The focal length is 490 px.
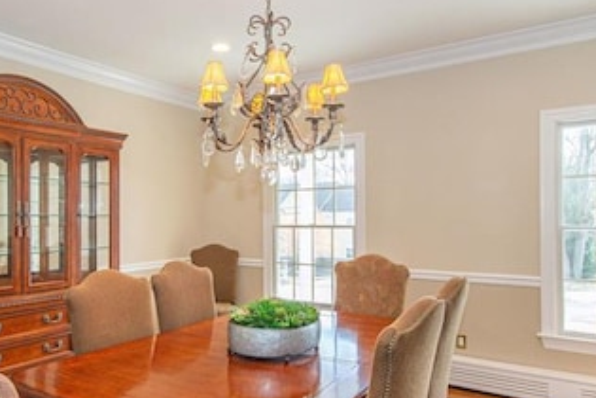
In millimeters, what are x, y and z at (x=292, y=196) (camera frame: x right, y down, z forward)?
(-101, -17, 4851)

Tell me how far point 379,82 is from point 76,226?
9.11ft

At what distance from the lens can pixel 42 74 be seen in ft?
11.9

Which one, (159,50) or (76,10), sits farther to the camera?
(159,50)

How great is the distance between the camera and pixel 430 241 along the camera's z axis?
417cm

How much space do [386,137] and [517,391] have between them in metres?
2.16

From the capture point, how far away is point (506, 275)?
391 cm

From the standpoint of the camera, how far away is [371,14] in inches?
131

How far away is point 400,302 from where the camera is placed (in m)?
3.18

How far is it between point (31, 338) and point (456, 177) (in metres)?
3.35

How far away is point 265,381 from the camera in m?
1.79

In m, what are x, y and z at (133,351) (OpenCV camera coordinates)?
(-0.75, 0.69, 2.09)

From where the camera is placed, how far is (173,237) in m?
4.82

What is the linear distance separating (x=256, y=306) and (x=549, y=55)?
2.95 m

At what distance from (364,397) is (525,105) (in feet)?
9.58

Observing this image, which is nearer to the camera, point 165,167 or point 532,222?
point 532,222

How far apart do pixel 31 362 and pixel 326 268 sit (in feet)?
8.68

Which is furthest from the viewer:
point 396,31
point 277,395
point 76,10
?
point 396,31

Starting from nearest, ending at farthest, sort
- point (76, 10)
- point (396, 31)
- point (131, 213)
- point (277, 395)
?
point (277, 395), point (76, 10), point (396, 31), point (131, 213)

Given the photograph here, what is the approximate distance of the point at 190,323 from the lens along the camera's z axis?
2.76m

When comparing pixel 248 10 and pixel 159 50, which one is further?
pixel 159 50

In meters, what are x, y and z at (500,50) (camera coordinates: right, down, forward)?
(1.45, -1.09, 3.95)

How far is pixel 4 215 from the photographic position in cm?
298
